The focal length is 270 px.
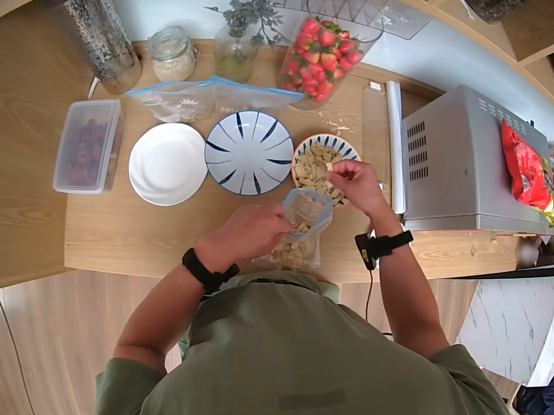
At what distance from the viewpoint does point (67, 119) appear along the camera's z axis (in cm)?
47.5

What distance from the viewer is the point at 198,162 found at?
0.573m

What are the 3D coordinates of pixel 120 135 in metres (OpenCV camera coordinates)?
(-0.384, -0.182, 0.571)

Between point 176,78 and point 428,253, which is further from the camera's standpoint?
point 428,253

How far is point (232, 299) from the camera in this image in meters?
0.403

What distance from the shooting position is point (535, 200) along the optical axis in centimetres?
39.3

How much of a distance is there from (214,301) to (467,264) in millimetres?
790

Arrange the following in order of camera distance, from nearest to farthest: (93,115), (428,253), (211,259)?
(211,259)
(93,115)
(428,253)

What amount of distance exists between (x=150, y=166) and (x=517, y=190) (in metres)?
0.795

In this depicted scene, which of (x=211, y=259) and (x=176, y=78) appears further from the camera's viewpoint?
(x=176, y=78)

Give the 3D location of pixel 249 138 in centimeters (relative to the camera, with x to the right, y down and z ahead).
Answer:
(-6.6, -16.4, 62.7)

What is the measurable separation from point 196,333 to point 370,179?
39.6 cm

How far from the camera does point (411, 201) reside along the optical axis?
637mm

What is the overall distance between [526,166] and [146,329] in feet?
2.538

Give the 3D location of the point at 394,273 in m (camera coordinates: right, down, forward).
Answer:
(0.201, 0.112, 0.426)

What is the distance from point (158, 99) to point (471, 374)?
681mm

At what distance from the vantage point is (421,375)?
211 millimetres

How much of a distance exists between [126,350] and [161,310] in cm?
9.0

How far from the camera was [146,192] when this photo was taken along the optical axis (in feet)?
1.827

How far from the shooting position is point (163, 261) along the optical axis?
1.846ft

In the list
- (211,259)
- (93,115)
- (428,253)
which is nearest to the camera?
(211,259)

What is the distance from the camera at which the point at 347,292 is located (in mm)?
1549

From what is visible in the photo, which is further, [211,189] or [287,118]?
[287,118]
